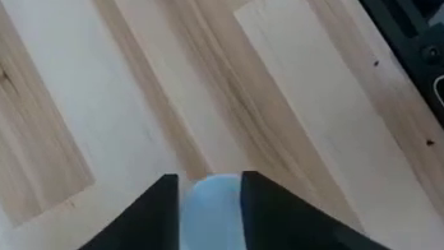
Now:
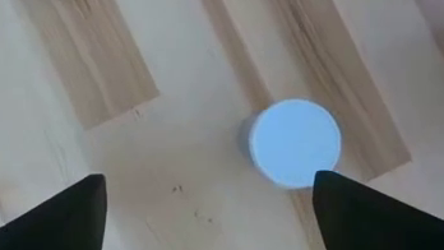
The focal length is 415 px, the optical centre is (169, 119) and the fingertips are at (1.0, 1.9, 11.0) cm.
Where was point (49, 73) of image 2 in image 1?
out of view
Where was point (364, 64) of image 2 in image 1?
[308, 137]
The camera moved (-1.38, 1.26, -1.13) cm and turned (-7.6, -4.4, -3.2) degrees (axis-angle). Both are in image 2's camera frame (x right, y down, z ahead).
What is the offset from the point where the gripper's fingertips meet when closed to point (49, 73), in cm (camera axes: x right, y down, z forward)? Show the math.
Same point in image 1: out of view, so can't triangulate
Estimated depth: about 18.9 cm
Right of the camera = (x - centre x) * depth / focal length = (49 - 169) * 18.9 / 415 = -5.5 cm
Down from the camera = (y - centre y) * depth / focal length = (73 - 119) * 18.9 / 415 = -2.1 cm
From the fingertips = (right, down, depth) - fingertips = (-5.5, -2.1, 18.9) - (1.0, 1.9, 11.0) = (-6.5, -4.0, 7.9) cm
Would closing now pinch that exact spot? no
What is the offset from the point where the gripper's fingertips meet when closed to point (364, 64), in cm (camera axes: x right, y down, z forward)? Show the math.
Same point in image 1: (308, 137)
Lens distortion: small
Corrected for the turn = (308, 137) rotated by (7.6, 4.4, 3.2) degrees = (345, 90)
Shift in y = 90 - 64 = 26 px
Pixels from centre = 90 - 119 = -29 px
Depth = (focal length * move down - pixels from centre * move ahead) / shift = (415 * 1.26 - (-29) * (-1.13)) / 26 = (522.9 - 32.77) / 26 = 490.13 / 26 = 18.9 cm
Right of the camera = (x - centre x) * depth / focal length = (364 - 169) * 18.9 / 415 = 8.9 cm
Down from the camera = (y - centre y) * depth / focal length = (64 - 119) * 18.9 / 415 = -2.5 cm
From the fingertips = (right, down, depth) - fingertips = (8.9, -2.5, 18.9) - (1.0, 1.9, 11.0) = (7.9, -4.4, 7.9) cm
Would closing now pinch that exact spot? no
